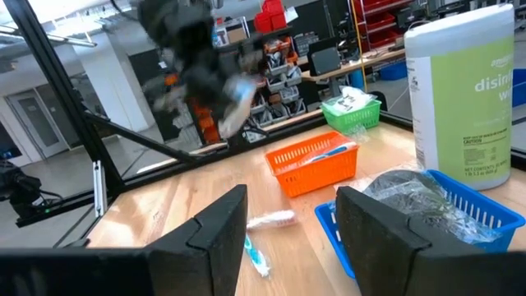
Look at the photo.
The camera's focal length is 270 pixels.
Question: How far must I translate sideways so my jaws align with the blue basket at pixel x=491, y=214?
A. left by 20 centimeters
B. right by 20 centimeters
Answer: B

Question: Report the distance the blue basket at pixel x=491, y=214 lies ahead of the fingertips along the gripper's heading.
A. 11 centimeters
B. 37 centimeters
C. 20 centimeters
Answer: A

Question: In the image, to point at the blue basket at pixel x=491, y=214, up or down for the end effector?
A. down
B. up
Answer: A

